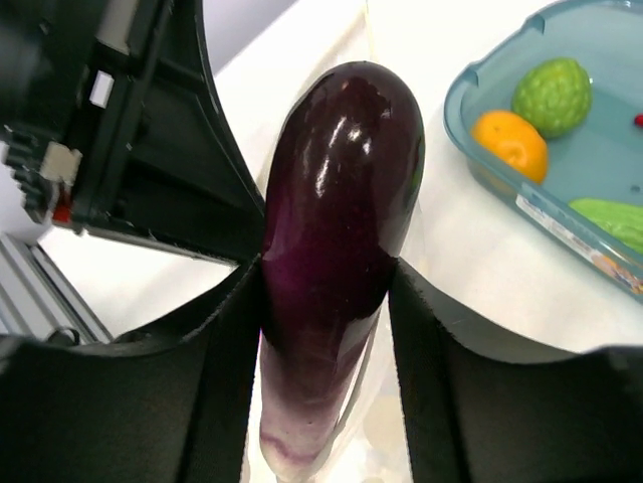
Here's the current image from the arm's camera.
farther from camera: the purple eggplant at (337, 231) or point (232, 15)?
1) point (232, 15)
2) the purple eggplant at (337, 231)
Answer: 1) point (232, 15)
